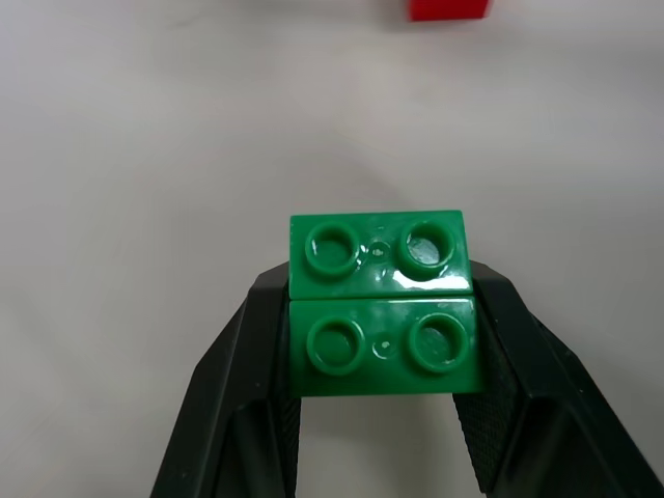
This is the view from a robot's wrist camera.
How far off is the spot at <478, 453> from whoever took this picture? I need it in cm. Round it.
Close to 7 cm.
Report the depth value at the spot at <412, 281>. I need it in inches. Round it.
The depth is 3 in.
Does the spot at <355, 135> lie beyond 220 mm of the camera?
no
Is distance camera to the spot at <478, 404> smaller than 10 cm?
yes
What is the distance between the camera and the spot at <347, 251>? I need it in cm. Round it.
Around 8 cm.
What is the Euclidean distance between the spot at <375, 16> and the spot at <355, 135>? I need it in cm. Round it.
Close to 6 cm.
